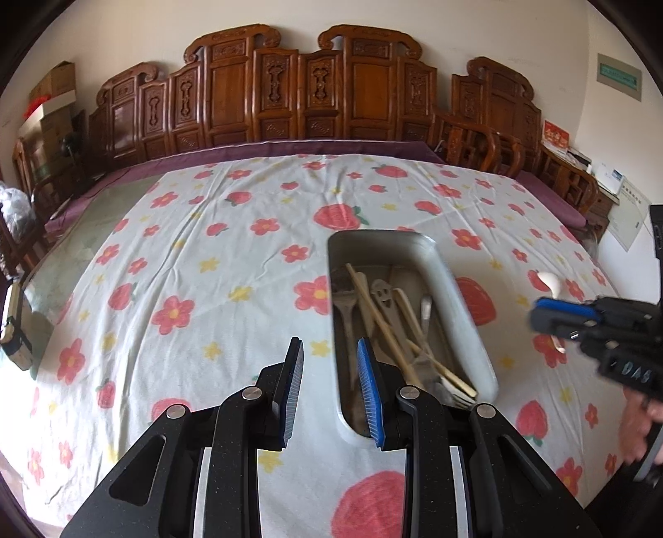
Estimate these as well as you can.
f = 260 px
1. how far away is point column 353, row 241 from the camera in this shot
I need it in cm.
28.0 cm
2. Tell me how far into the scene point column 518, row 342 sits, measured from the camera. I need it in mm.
235 mm
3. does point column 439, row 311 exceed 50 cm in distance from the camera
No
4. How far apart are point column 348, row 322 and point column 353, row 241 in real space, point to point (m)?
0.092 m
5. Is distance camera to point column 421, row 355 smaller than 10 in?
Yes
